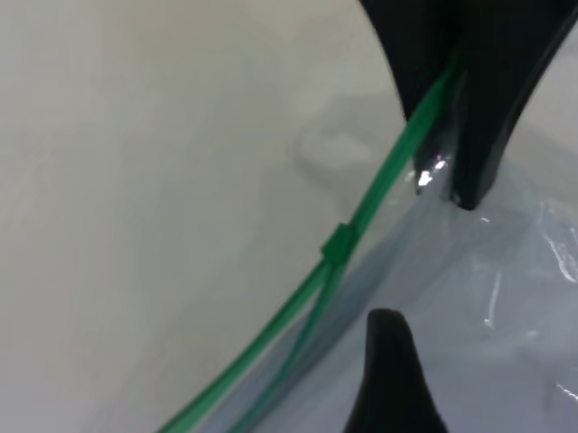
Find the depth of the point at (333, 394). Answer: 3.6 inches
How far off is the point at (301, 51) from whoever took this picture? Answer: 12.6 inches
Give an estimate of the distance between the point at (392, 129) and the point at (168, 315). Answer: 6.1 inches
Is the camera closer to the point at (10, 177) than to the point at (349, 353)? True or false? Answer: False
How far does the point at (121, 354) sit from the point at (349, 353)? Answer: 9.0 inches
